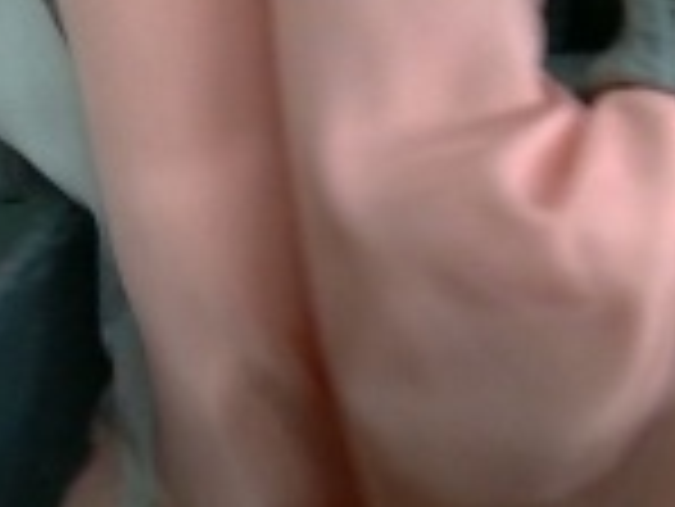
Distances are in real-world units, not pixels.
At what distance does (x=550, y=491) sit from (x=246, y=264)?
0.03m

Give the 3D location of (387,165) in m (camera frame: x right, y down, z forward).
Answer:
(0.003, -0.006, 0.061)

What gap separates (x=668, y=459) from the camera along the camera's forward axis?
0.214 ft

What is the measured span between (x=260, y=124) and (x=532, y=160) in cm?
2.0

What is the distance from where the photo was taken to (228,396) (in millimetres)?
72

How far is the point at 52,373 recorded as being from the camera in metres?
0.08

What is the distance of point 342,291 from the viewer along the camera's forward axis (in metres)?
0.07

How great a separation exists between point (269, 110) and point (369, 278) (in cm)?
1.5

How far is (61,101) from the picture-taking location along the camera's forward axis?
80mm

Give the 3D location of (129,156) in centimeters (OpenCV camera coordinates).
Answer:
(-1.5, -0.7, 7.0)

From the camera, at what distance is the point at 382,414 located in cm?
6.6

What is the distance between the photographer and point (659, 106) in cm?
6.2

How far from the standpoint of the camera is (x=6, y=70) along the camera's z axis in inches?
3.17
